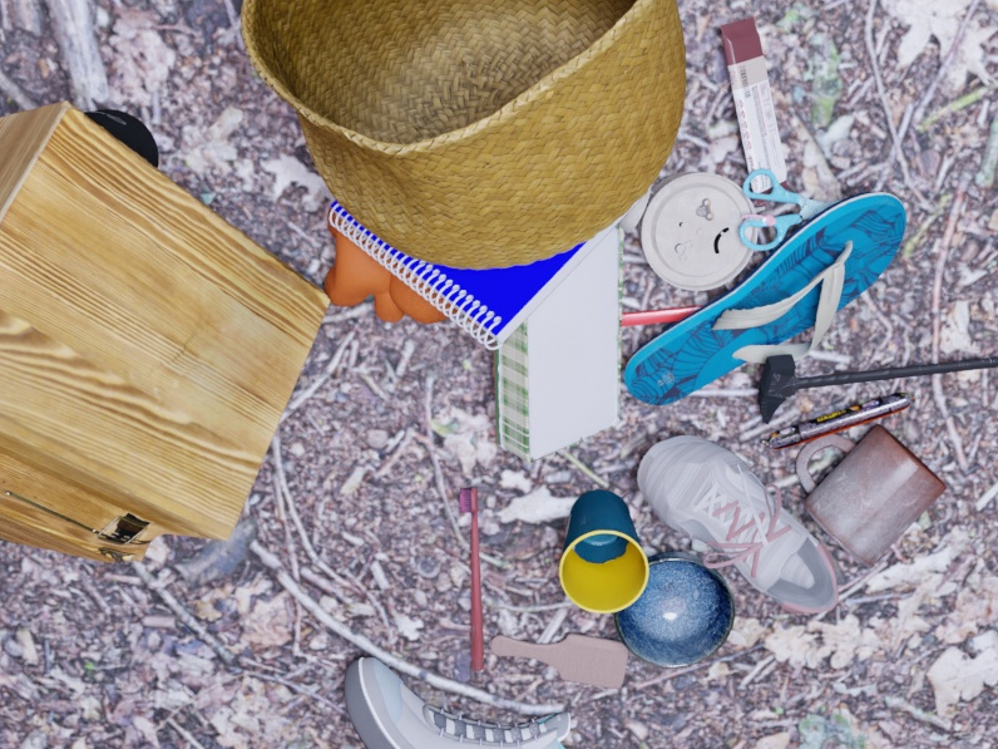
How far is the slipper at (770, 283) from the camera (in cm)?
102.4
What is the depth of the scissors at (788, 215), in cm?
102.2
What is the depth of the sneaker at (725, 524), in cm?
104.2
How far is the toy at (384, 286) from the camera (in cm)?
99.8
